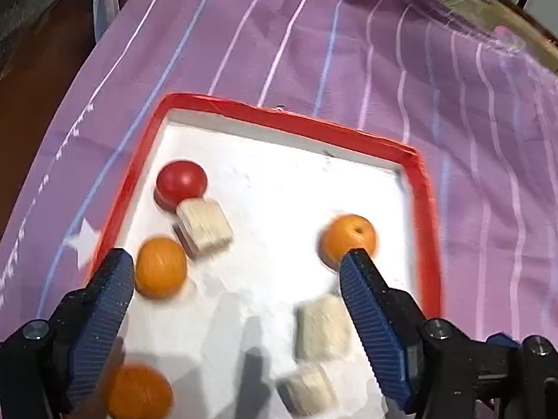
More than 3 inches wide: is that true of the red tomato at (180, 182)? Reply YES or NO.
NO
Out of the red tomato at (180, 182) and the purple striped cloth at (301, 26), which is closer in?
The red tomato is nearer the lens.
